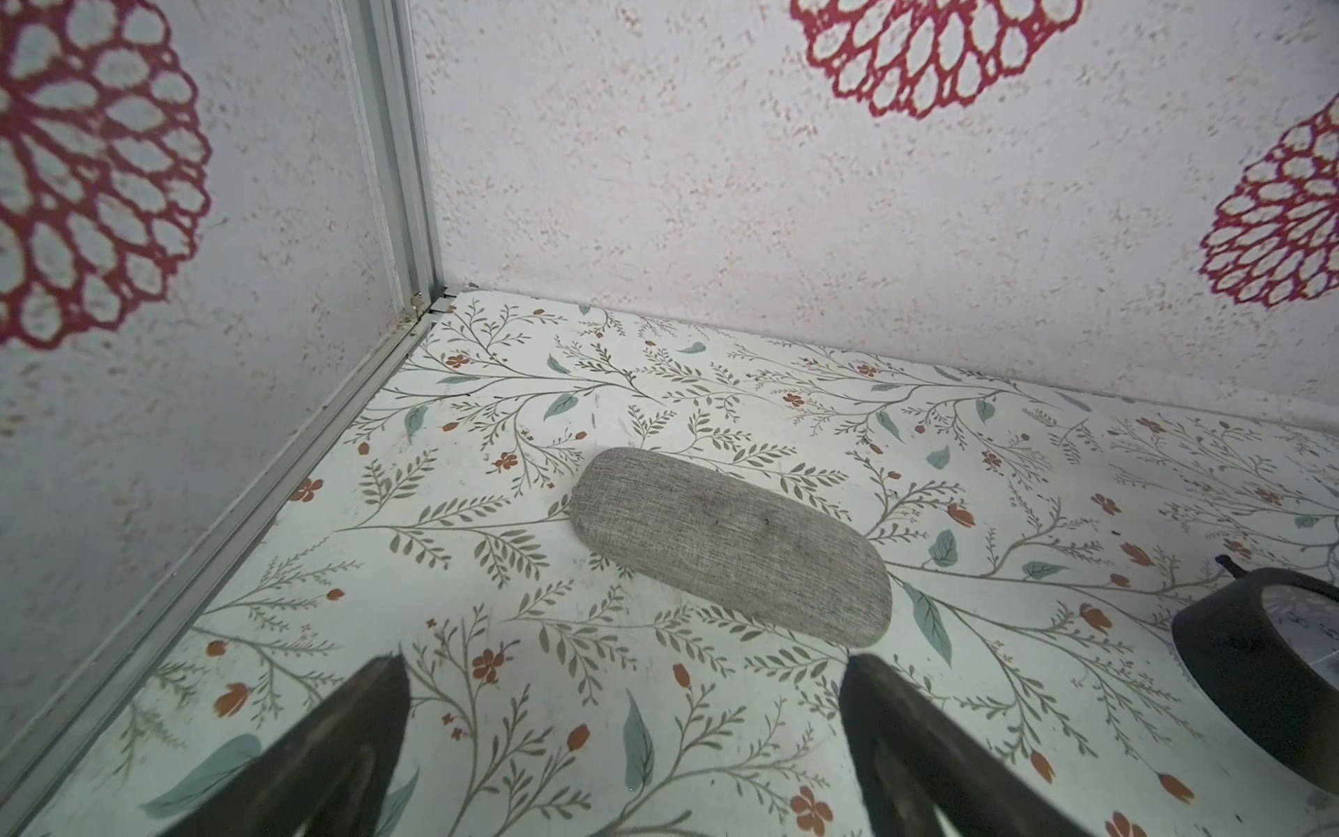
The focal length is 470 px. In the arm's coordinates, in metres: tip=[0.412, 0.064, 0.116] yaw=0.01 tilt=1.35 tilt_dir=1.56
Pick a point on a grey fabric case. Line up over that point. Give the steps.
Grey fabric case: at (731, 543)
Where the gripper would land: (611, 822)
Error right in the image ≈ 0.049 m
Error up in the image ≈ 0.090 m
Image right, in the arm's axes = (cos(yaw), sin(yaw)) = (cos(0.01), sin(0.01)) = (1.000, 0.010)
Image up, in the arm's axes = (-sin(yaw), cos(yaw)) = (-0.010, 1.000)
Move = error right * image right + error up * image up = 0.049 * (1.000, 0.010) + 0.090 * (-0.010, 1.000) = (0.048, 0.090) m
Target = tip + move = (0.412, 0.064) + (0.048, 0.090) = (0.460, 0.154) m
Distance to move = sqrt(0.048^2 + 0.090^2) = 0.102 m
Lined up before moving (within 0.02 m)? 0.102 >= 0.02, so no
